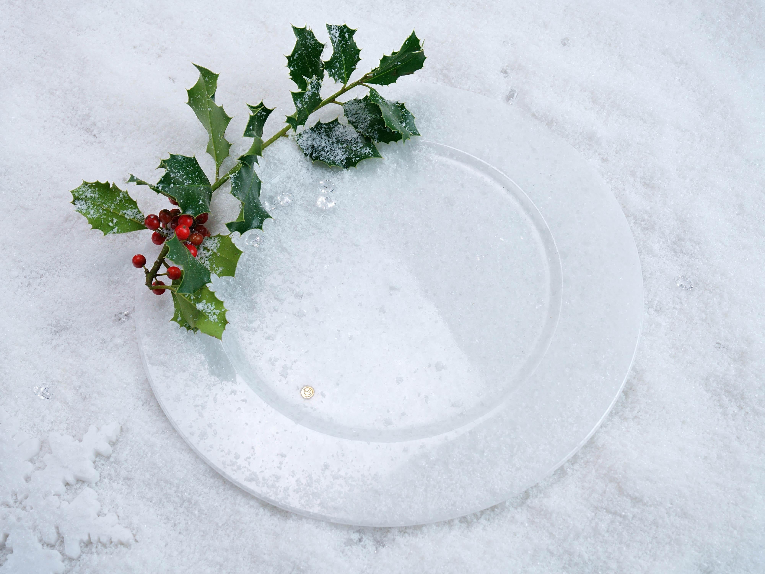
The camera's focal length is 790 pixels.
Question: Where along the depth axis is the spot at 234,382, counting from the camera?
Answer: It's 48.9 cm away.

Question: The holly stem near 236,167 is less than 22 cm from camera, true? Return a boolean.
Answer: False

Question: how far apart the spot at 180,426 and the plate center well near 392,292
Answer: Best guess: 15.4 cm.

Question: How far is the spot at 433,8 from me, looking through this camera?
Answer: It's roughly 55.6 cm from the lens.

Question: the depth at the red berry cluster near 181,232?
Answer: That's 46.8 cm.

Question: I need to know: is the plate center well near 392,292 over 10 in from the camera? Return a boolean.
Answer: True

